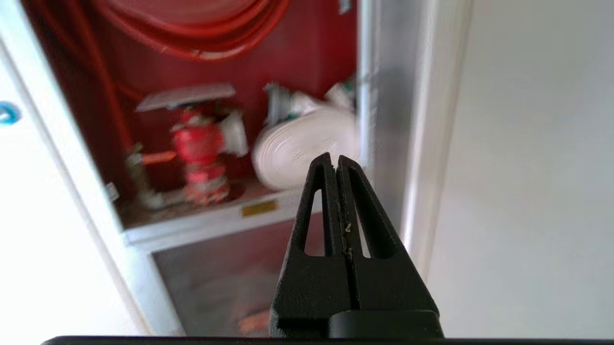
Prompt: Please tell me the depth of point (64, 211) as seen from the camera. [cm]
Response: 84.2 cm

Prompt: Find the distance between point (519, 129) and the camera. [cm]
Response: 45.5 cm

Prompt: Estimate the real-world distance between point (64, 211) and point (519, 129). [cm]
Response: 107.2 cm

